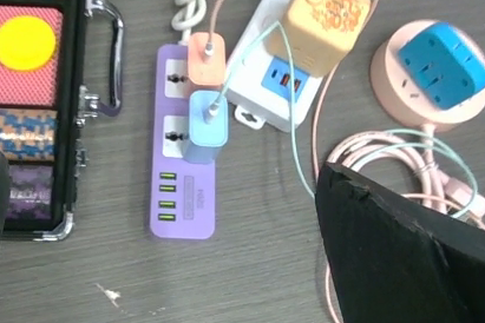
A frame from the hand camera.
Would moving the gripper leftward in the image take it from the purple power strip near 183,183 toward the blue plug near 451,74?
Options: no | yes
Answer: no
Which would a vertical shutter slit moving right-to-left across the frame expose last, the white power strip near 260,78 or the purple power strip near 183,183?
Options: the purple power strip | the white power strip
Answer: the purple power strip
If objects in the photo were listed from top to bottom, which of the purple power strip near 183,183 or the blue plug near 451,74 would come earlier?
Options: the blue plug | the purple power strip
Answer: the blue plug
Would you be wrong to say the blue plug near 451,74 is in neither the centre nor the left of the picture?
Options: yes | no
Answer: no
